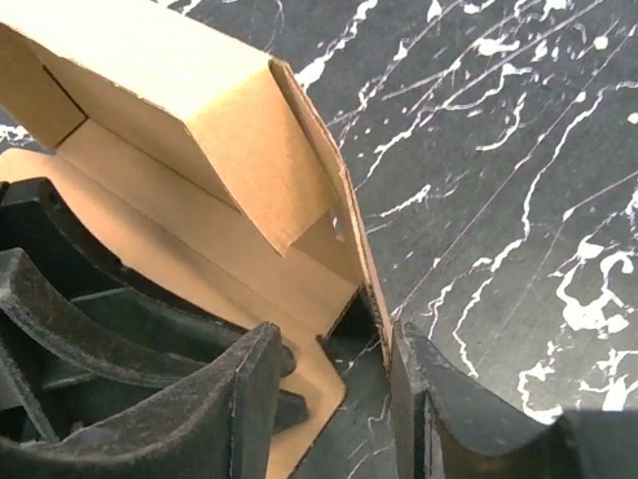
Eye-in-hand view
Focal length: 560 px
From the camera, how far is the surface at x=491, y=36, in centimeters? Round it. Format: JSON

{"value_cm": 30}

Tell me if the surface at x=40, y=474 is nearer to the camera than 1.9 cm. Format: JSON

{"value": false}

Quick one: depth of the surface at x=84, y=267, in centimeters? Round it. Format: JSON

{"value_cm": 20}

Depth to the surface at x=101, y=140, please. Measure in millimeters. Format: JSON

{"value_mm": 326}

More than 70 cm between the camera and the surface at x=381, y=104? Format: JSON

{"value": false}

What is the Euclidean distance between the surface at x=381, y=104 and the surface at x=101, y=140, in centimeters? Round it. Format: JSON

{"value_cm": 16}

